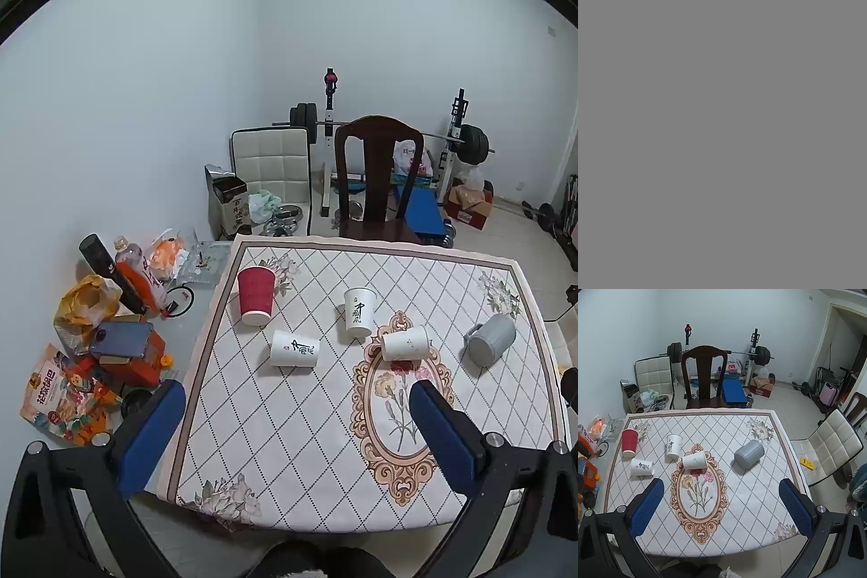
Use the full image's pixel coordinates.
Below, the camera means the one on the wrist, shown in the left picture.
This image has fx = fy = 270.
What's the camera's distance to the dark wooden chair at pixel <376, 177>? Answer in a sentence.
From the viewpoint of this photo, the dark wooden chair at pixel <376, 177> is 116.9 centimeters away.
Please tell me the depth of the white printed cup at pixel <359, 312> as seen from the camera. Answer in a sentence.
The distance between the camera and the white printed cup at pixel <359, 312> comes out to 53.2 centimeters.
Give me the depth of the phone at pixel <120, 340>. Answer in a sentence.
Relative to the camera, the phone at pixel <120, 340> sits at a depth of 44.8 centimeters.
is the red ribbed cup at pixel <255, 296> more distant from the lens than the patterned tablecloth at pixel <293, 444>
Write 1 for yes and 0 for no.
1
